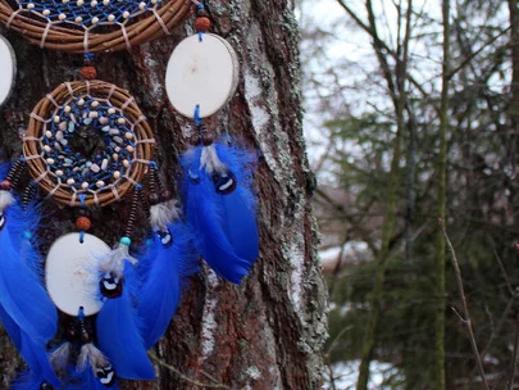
Q1. How wide does the hand have to open to take the wooden slice at [201, 75]? Measure in metres.
A1. 0.054m

Q2. Figure out the length of the brown bead string at [133, 214]. Measure in metres.
A2. 0.044m

Q3. I need the width of the brown bead string at [133, 214]. Measure in metres.
A3. 0.008m

Q4. How far away from the viewer does the blue feather at [19, 277] sit? Measure in metres.
A4. 0.889m

Q5. Find the depth of the wooden slice at [201, 75]. Measure in metres.
A5. 0.903m

